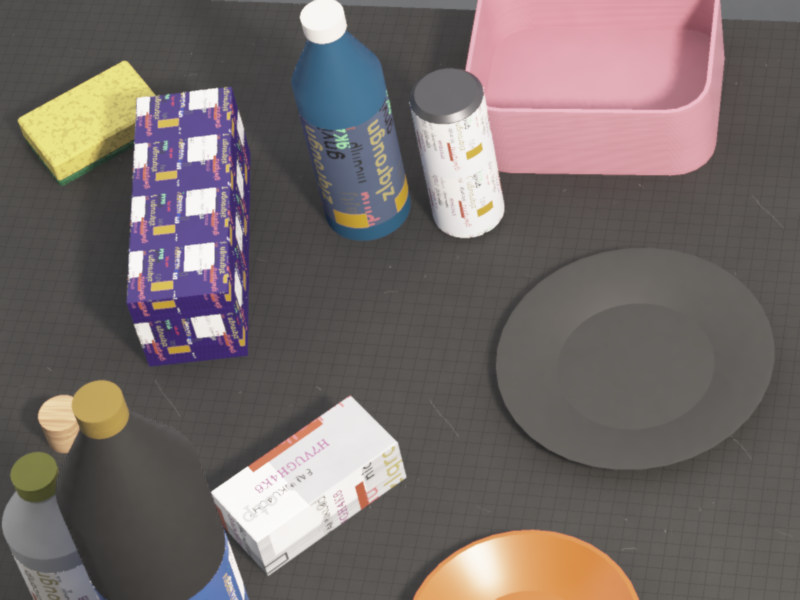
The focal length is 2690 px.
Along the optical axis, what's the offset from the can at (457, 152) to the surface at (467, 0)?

The depth of the surface at (467, 0) exceeds that of the can at (457, 152) by 1.43 metres.

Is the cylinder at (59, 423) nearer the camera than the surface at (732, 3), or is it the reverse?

Of the two, the cylinder at (59, 423) and the surface at (732, 3), the one nearest the camera is the cylinder at (59, 423).

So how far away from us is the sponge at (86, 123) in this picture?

The z-distance from the camera to the sponge at (86, 123) is 2.08 metres.

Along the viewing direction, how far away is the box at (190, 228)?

The image puts the box at (190, 228) at a depth of 1.93 metres.

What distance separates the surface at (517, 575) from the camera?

The surface at (517, 575) is at a depth of 1.79 metres.

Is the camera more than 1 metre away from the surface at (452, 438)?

Yep.

